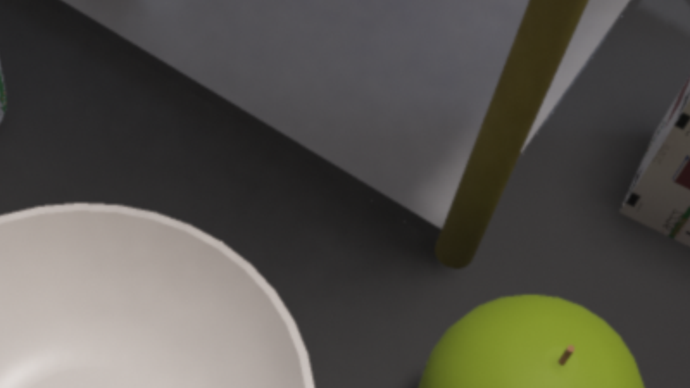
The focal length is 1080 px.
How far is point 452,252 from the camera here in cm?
45.0

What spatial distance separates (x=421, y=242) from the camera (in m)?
0.465

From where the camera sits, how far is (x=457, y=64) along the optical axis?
513 mm

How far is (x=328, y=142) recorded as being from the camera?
477 millimetres

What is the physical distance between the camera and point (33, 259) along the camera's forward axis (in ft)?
1.320
